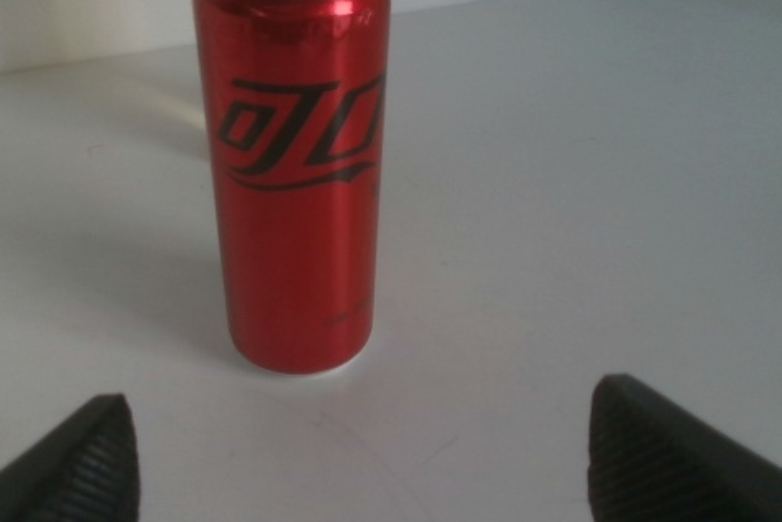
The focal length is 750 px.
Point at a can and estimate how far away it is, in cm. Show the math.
Location: (294, 158)
Opposite edges: (212, 162), (380, 162)
Apparent size = 380 - 212 = 168 px
True size ≈ 5.2 cm
Depth = focal length · true size / apparent size = 750 · 5.2 / 168 = 23.2 cm
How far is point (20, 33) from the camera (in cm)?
48.1
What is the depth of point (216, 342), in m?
0.292
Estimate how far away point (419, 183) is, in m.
0.391
